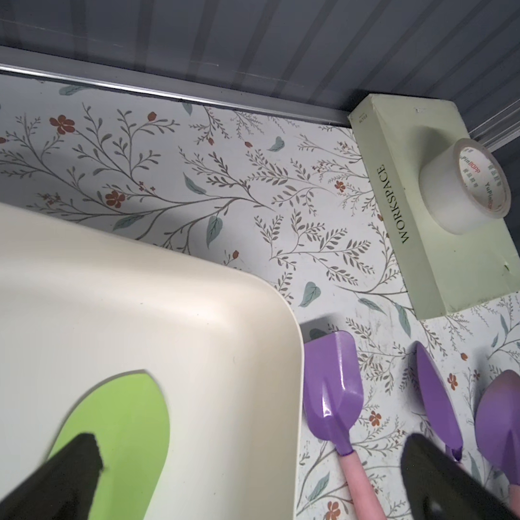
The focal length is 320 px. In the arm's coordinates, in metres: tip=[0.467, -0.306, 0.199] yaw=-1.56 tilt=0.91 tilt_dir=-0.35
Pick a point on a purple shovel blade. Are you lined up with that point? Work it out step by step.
Purple shovel blade: pixel (441, 415)
Going straight down, the gripper lands at: (152, 416)
Error right in the picture: about 0.287 m
Error up in the picture: about -0.005 m
Picture right, in the arm's axes = (cos(yaw), sin(yaw)) = (cos(-1.56), sin(-1.56)) = (0.011, -1.000)
Picture up, in the arm's axes = (-sin(yaw), cos(yaw)) = (1.000, 0.011)
Move = error right * picture right + error up * picture up = 0.287 * (0.011, -1.000) + (-0.005) * (1.000, 0.011) = (-0.002, -0.287) m
Goal = tip + move = (0.467, -0.306) + (-0.002, -0.287) = (0.465, -0.593) m
Distance to move = sqrt((-0.002)^2 + (-0.287)^2) = 0.287 m
Lined up (within 0.02 m)? 0.287 >= 0.02, so no
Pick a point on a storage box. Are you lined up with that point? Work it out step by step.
Storage box: pixel (463, 270)
Going straight down, the gripper lands at: (152, 416)
Error right in the picture: about 0.343 m
Error up in the picture: about 0.145 m
Picture right, in the arm's axes = (cos(yaw), sin(yaw)) = (cos(-1.56), sin(-1.56)) = (0.011, -1.000)
Picture up, in the arm's axes = (-sin(yaw), cos(yaw)) = (1.000, 0.011)
Move = error right * picture right + error up * picture up = 0.343 * (0.011, -1.000) + 0.145 * (1.000, 0.011) = (0.149, -0.341) m
Goal = tip + move = (0.467, -0.306) + (0.149, -0.341) = (0.616, -0.647) m
Distance to move = sqrt(0.149^2 + (-0.341)^2) = 0.372 m
Lined up (within 0.02 m)? 0.372 >= 0.02, so no
